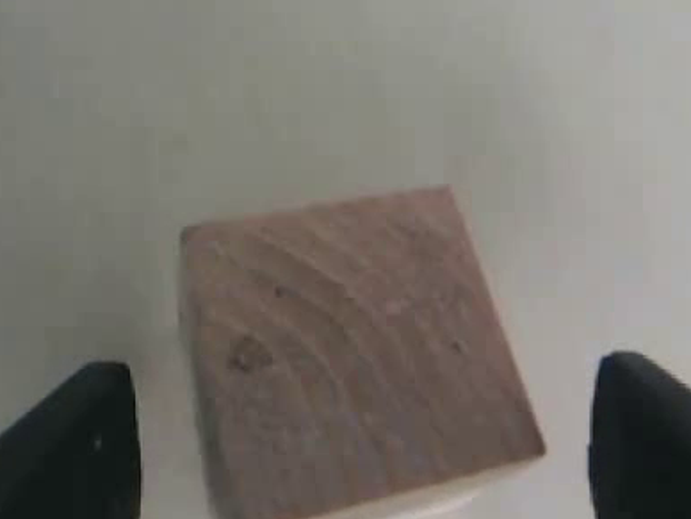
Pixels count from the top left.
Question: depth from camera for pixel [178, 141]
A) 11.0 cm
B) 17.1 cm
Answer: B

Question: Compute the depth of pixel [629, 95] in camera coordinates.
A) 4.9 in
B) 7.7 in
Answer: B

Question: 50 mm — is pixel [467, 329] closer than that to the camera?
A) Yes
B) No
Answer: B

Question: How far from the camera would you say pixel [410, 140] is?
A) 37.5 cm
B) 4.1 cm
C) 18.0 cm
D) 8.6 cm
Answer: C

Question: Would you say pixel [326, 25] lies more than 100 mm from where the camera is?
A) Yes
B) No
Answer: A

